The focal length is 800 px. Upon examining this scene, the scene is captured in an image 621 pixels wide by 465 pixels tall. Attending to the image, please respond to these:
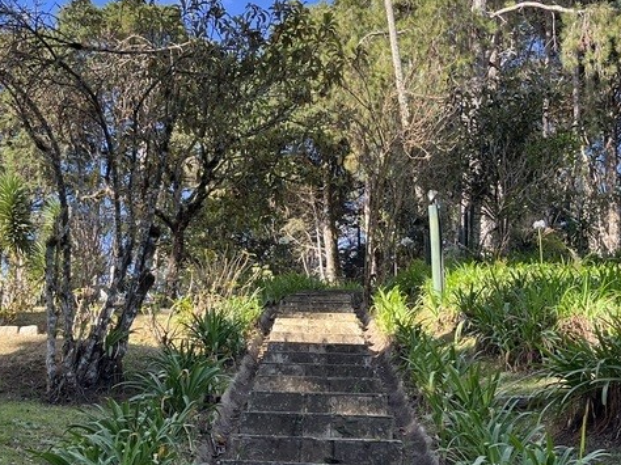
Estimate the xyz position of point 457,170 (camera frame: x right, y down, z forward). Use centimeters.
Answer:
(208, -86, 1129)

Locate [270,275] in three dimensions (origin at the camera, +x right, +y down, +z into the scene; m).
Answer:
(-0.75, 0.81, 14.86)

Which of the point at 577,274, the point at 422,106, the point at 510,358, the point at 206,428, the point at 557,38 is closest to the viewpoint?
the point at 206,428

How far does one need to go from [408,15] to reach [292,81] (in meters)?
10.6

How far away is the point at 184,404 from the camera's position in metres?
4.79

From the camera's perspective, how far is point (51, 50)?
562cm

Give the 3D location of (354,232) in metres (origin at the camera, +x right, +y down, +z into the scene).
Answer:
(1.11, 0.01, 20.33)

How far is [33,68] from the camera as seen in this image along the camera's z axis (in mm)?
5791

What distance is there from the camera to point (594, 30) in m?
17.4

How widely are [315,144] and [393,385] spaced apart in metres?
9.59

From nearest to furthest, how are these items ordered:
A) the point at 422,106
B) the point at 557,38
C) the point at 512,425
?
the point at 512,425 → the point at 422,106 → the point at 557,38

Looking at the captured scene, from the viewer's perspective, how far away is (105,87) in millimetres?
6024

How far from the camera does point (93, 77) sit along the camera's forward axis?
597cm

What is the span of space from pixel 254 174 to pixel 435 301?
2520 millimetres

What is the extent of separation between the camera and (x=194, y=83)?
6.09 m

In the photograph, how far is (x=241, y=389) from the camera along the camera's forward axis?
5.90m

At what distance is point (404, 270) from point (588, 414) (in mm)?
8225

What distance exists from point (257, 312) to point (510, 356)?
372cm

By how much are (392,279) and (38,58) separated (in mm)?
6671

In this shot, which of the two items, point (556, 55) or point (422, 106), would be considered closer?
point (422, 106)

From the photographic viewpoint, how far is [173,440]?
12.9ft

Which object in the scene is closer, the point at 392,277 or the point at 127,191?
the point at 127,191

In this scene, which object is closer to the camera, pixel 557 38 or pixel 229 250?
pixel 229 250
